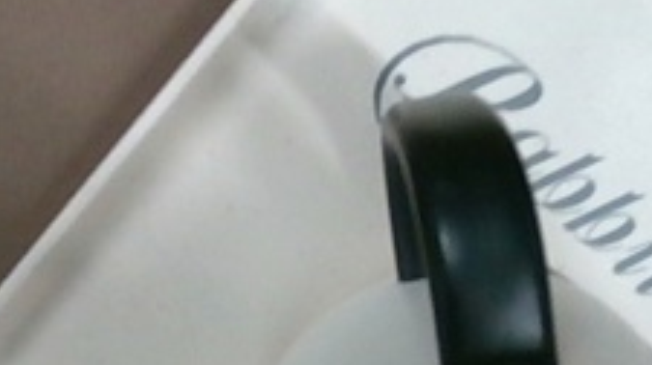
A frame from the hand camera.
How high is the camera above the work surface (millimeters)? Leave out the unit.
217
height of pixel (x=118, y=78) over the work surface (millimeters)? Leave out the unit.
0
